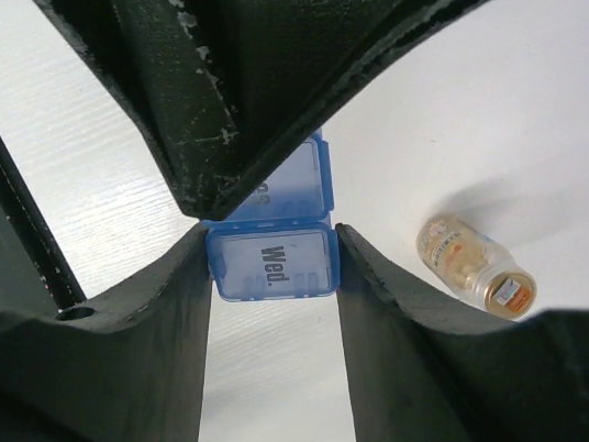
Q: How far away is the blue pill box at [271, 262] from the hand's fingertips? Roughly is fine.
A: The blue pill box at [271, 262] is 2 centimetres away.
